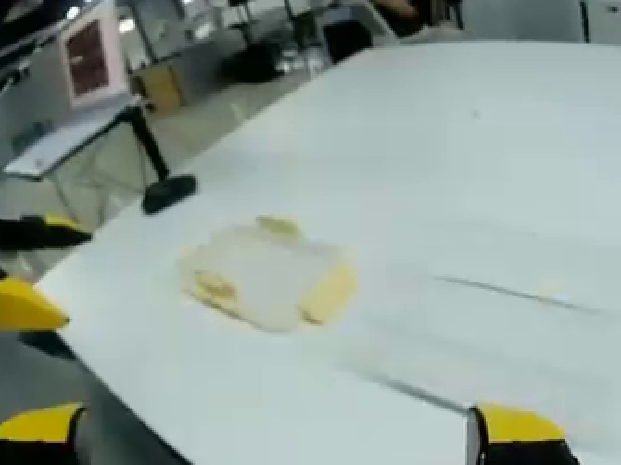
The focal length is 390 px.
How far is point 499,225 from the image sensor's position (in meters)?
0.35

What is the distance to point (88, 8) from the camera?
2.065 feet

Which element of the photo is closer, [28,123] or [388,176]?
[388,176]

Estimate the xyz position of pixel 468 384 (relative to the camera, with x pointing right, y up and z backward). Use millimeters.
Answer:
(107, -101, -234)

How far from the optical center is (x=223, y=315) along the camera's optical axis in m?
0.35

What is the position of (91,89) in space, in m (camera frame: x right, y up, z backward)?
(-0.476, 0.316, -0.726)

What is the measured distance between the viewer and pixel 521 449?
0.07 m

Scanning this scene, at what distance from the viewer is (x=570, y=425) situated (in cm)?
18.3

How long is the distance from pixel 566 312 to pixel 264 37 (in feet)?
17.84

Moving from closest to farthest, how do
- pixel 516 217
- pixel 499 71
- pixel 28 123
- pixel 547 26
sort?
1. pixel 516 217
2. pixel 499 71
3. pixel 547 26
4. pixel 28 123

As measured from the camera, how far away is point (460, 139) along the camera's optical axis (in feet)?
1.68

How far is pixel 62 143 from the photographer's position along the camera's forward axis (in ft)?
2.12

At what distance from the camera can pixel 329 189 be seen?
492 mm

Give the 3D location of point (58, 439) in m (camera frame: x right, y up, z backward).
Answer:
(-0.061, -0.052, -0.072)

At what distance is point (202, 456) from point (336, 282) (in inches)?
7.40

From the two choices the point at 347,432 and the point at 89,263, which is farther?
the point at 89,263

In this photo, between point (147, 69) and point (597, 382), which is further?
point (147, 69)

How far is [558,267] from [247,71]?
5.02m

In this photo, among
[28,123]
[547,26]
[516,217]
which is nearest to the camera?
[516,217]

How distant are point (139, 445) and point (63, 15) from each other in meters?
5.76

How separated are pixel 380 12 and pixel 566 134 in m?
2.29

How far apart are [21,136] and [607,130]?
19.110 ft

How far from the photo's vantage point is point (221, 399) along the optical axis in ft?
0.90
